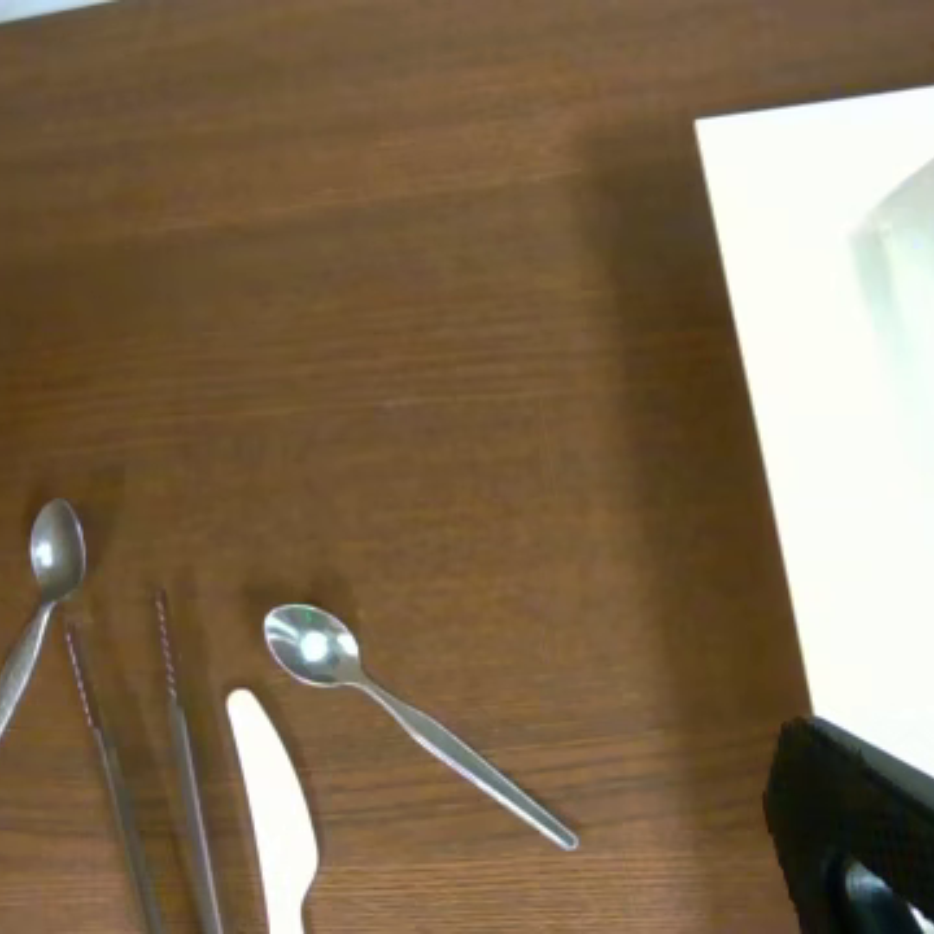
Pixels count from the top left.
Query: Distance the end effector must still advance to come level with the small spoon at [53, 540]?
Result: Something like 0.233 metres.
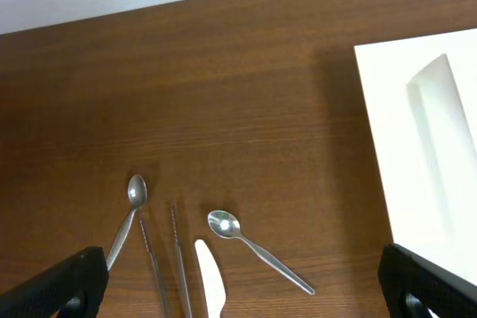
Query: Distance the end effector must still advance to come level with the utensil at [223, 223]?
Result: Something like 0.195 metres.
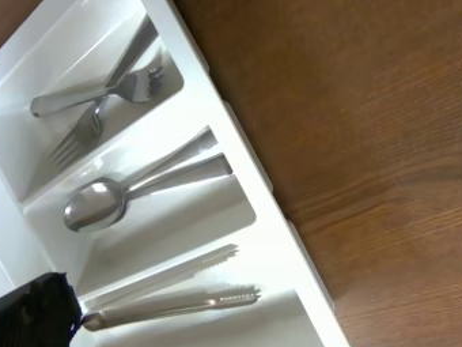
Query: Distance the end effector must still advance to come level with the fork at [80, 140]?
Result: Something like 0.297 metres.
